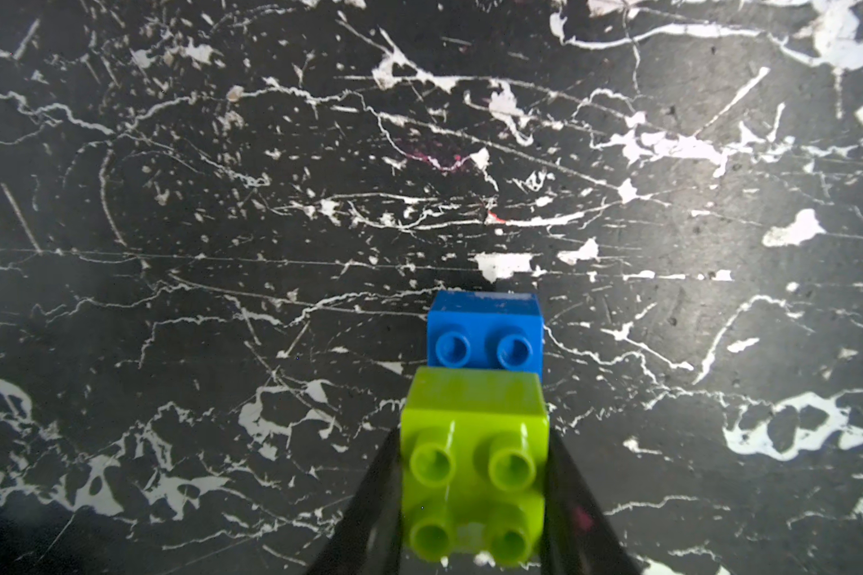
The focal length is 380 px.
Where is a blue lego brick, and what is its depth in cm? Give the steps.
Location: (484, 328)
Edge pixels: (427, 332), (543, 337)
Apparent span = √((543 - 427)² + (337 - 332)²) = 116 px
True span ≈ 3.1 cm
Distance = focal length × true span / apparent span = 380 × 3.1 / 116 = 10.2 cm
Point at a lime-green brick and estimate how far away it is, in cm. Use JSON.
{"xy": [473, 420], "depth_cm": 8.1}
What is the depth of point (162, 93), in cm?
13.6
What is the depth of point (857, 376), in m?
0.136
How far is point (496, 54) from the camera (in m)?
0.127
